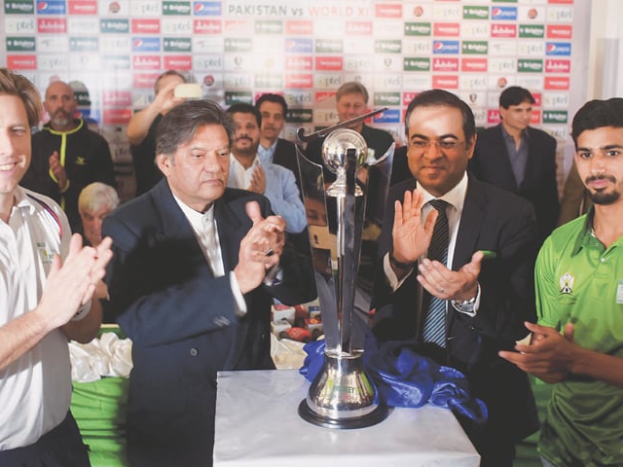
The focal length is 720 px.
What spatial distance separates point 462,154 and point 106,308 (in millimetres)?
1105

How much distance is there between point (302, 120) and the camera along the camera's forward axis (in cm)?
517

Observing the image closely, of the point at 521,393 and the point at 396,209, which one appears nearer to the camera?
the point at 396,209

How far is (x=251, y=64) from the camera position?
16.7 feet

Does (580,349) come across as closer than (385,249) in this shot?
Yes

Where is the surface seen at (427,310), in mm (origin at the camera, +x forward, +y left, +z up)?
(1994, -324, -215)

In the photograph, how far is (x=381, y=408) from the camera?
4.72 feet

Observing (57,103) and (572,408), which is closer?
(572,408)

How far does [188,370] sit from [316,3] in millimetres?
3783

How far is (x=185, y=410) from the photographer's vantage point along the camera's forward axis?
1.89 meters

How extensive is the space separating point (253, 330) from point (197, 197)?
0.39 metres

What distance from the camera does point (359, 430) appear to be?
135 centimetres

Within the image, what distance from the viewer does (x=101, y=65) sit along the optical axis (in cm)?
504

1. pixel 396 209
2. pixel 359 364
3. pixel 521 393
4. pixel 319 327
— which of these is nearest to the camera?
pixel 359 364

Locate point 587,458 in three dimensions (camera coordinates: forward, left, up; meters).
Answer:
(1.79, -0.69, -0.56)

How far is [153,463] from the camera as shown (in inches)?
76.0

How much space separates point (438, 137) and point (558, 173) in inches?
138

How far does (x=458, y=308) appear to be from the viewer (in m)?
1.81

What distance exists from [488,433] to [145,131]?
10.9 feet

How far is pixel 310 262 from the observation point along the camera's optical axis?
2088 mm

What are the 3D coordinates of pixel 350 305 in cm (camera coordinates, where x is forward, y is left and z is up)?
(144, -8, -14)

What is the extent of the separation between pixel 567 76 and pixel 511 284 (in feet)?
12.4

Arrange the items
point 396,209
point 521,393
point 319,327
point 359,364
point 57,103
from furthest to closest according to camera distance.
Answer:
point 57,103
point 319,327
point 521,393
point 396,209
point 359,364
